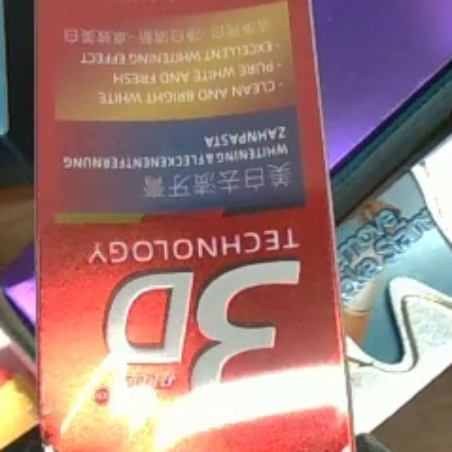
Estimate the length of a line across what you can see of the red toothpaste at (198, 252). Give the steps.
Actual span ≈ 5.3 cm
Edge pixels: (38, 256), (331, 250)
Apparent span = sqrt((331 - 38)^2 + (256 - 250)^2) = 293 px
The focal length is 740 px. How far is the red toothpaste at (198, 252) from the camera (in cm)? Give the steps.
Depth = focal length * actual span / apparent span = 740 * 5.3 / 293 = 13.4 cm
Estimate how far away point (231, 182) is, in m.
0.136
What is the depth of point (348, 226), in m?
0.197
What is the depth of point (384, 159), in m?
0.210
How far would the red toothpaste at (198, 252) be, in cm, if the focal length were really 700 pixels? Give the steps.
Depth = focal length * actual span / apparent span = 700 * 5.3 / 293 = 12.7 cm
